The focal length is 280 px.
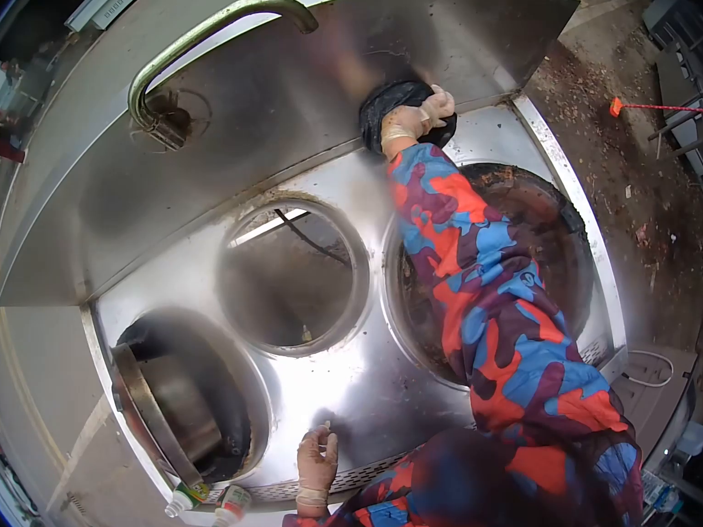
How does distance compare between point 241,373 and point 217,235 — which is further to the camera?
point 217,235

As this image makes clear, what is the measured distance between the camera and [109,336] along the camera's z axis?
563 mm

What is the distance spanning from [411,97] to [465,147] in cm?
22.1

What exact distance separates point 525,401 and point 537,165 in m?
0.543

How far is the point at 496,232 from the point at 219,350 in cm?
50.6

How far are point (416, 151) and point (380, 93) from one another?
0.113 metres

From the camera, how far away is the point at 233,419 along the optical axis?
0.429 meters

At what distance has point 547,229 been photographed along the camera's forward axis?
0.453 m

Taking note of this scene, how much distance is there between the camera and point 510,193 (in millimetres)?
443

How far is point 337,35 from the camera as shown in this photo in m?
0.387

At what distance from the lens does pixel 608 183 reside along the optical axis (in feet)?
3.806

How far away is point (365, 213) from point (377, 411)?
15.22 inches

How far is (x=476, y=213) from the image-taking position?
291 mm

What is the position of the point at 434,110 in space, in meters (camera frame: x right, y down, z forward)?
(0.129, -0.239, 0.376)

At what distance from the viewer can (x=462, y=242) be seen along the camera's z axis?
0.280 meters

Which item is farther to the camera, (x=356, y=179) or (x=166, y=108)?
(x=356, y=179)

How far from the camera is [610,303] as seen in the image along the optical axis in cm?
41.8

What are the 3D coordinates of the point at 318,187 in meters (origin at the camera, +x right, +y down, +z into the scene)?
(-0.064, -0.149, 0.526)

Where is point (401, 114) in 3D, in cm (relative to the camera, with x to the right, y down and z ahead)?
(7.4, -22.0, 36.7)

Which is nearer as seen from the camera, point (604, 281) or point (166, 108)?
point (166, 108)

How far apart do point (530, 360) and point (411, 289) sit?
25.7cm
